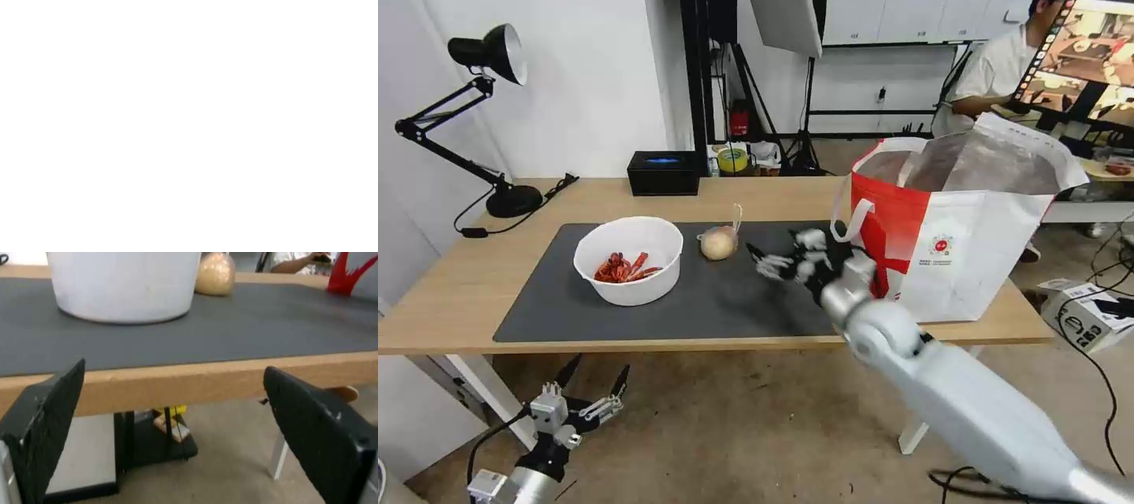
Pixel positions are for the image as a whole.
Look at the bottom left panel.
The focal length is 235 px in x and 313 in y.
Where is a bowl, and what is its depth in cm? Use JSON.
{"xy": [119, 262], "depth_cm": 24.4}
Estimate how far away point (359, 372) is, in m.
0.26
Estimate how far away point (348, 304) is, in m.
0.46
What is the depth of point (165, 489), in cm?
112.3
